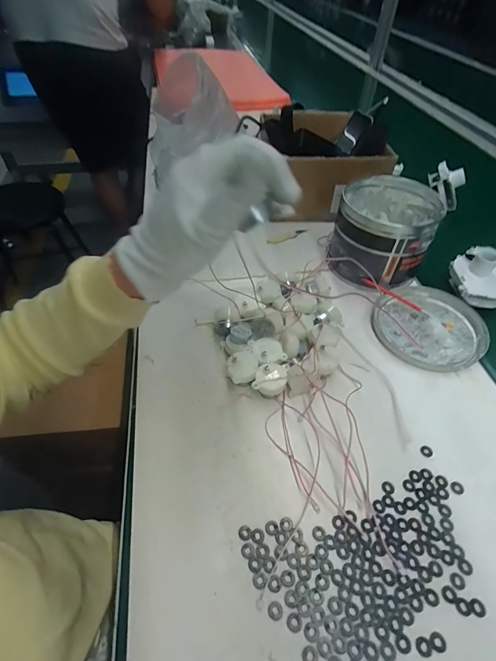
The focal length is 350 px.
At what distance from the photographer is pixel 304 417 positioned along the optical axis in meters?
0.34

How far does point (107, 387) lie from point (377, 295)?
519 millimetres

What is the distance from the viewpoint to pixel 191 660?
0.23 m

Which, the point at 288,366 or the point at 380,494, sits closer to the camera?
the point at 380,494

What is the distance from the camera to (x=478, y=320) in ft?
1.42

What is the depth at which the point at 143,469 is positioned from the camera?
1.008 ft

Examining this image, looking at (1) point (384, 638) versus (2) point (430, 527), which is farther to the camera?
(2) point (430, 527)

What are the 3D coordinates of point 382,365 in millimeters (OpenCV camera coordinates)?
(152, 39, 390)

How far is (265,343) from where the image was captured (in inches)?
14.81

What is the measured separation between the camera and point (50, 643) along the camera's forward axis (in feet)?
0.69

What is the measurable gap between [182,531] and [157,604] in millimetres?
48

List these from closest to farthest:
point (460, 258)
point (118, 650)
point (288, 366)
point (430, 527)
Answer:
point (118, 650), point (430, 527), point (288, 366), point (460, 258)

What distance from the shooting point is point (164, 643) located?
0.763 ft

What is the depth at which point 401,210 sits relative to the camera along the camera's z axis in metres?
0.51

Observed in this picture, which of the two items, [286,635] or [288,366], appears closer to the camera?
[286,635]

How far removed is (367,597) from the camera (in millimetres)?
252

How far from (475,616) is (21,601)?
0.997ft

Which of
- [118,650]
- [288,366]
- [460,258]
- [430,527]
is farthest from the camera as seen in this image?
[460,258]

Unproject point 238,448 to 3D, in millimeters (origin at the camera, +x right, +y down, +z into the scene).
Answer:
(-9, 110, 324)

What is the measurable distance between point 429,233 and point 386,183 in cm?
10.6

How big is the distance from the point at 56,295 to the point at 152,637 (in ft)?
0.86

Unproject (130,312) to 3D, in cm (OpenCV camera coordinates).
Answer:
(-10.0, -1.5, 29.5)

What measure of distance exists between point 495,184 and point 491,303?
12.57 inches
